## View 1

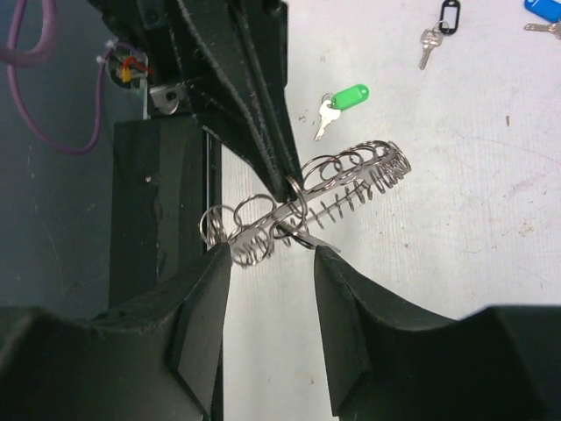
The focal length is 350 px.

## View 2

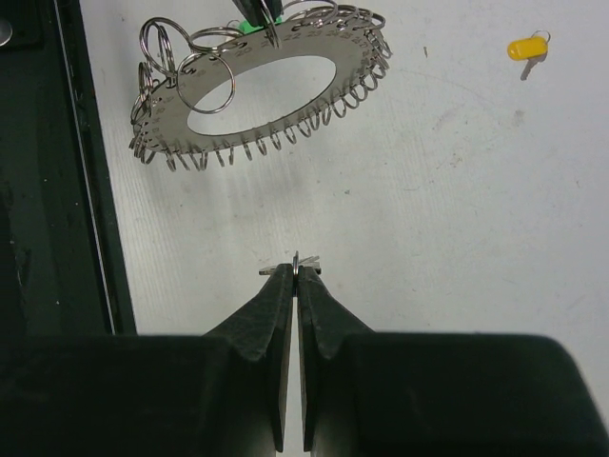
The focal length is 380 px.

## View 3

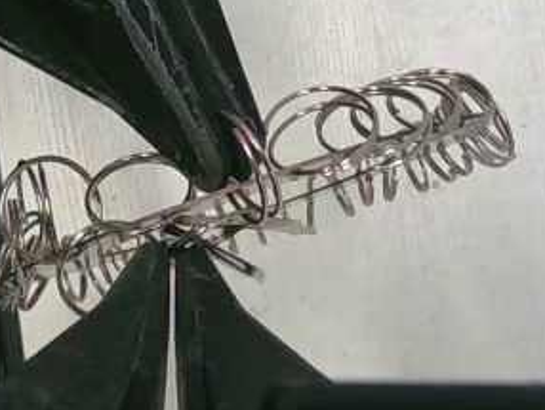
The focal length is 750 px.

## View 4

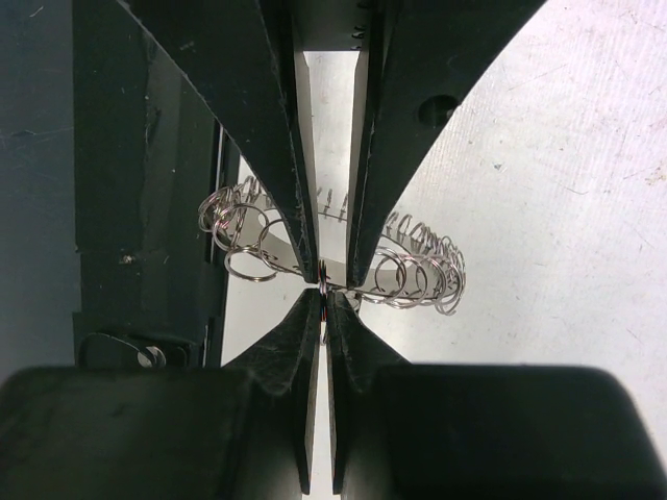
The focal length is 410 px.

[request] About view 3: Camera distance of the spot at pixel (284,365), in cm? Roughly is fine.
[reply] 9
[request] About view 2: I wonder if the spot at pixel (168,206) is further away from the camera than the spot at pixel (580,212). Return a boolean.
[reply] False
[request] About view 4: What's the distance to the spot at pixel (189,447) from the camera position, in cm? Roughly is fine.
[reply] 3
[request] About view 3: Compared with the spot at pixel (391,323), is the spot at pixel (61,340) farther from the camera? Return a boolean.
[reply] False
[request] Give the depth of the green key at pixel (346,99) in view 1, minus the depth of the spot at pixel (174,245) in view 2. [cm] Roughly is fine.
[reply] 7
